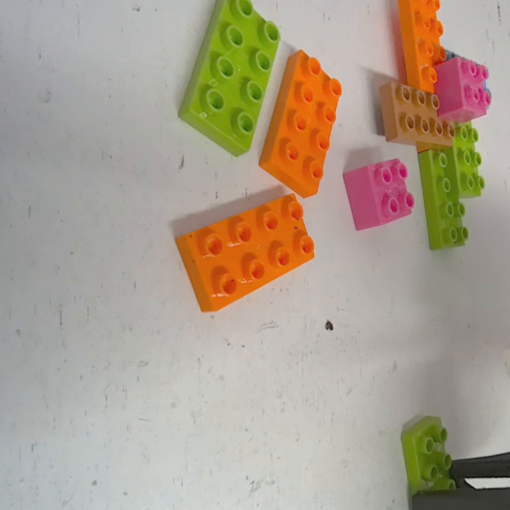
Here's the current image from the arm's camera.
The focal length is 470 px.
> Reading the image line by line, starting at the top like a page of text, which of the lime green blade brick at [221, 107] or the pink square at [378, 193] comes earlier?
The lime green blade brick
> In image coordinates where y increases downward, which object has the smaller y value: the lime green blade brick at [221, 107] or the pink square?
The lime green blade brick
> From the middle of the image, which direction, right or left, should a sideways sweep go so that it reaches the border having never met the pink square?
Left
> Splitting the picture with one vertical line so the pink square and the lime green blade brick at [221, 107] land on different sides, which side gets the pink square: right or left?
Right
